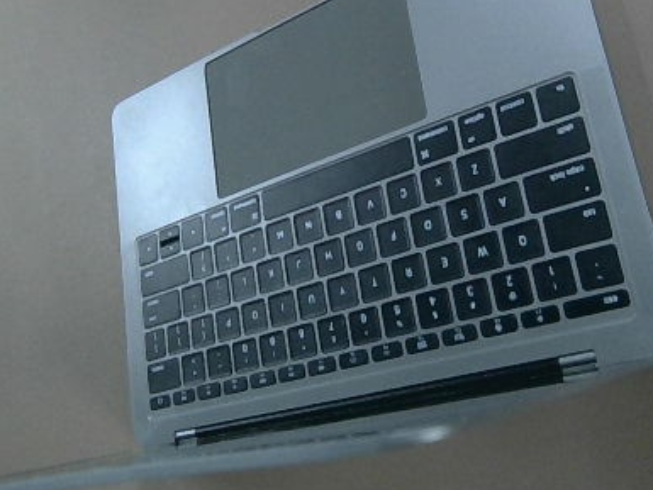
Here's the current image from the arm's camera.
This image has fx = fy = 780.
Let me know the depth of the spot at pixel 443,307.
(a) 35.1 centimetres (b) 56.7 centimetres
(a) 35.1 centimetres
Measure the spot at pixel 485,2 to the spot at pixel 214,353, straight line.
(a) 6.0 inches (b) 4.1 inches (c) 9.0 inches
(c) 9.0 inches
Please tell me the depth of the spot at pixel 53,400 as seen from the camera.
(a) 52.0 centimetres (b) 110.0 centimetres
(a) 52.0 centimetres
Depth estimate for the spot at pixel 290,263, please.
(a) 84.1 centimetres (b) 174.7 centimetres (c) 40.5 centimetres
(c) 40.5 centimetres
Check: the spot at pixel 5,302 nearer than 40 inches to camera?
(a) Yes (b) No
(a) Yes
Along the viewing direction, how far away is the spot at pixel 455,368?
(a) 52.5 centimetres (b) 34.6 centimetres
(b) 34.6 centimetres
